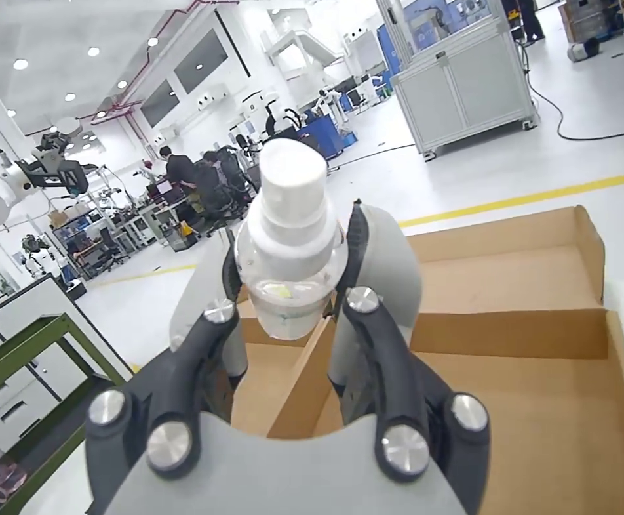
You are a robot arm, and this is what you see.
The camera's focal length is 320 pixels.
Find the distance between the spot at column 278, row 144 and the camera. 0.08 m
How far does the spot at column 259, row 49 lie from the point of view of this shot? 4.99 m
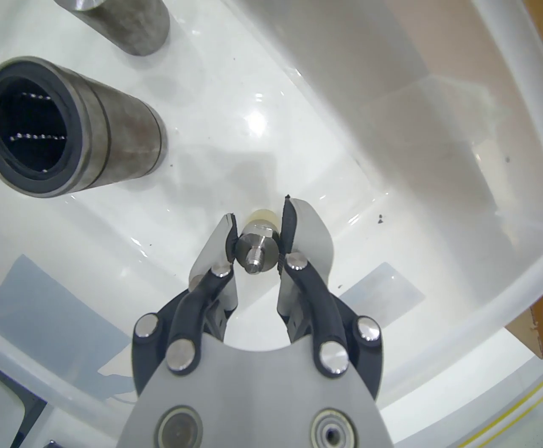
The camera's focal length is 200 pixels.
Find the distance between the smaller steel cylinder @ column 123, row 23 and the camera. 0.09 m
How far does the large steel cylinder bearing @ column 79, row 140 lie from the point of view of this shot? 0.07 m
